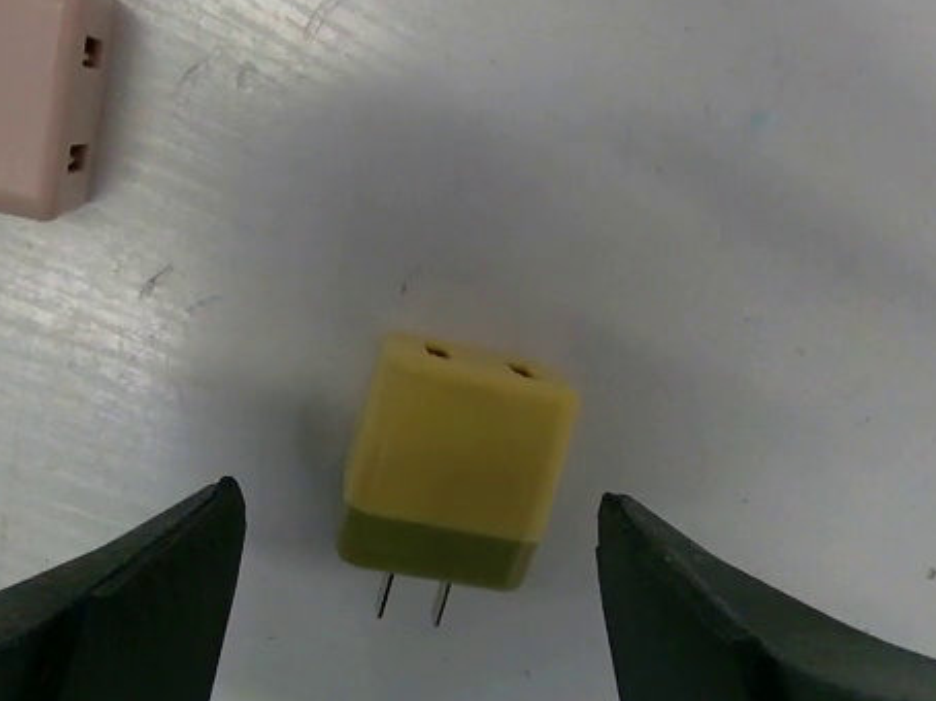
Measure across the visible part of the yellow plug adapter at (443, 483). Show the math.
Real span: about 4.1 cm
Opposite edges: (348, 459), (550, 512)
Span in the image = sqrt((550 - 348)^2 + (512 - 459)^2) = 209 px
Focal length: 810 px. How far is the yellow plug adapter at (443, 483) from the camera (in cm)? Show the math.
Distance = focal length * real span / span in the image = 810 * 4.1 / 209 = 15.9 cm
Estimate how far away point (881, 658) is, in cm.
7.5
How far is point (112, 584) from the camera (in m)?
0.095
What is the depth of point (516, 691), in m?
0.206
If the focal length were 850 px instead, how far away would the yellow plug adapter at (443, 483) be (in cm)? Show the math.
Distance = focal length * real span / span in the image = 850 * 4.1 / 209 = 16.7 cm
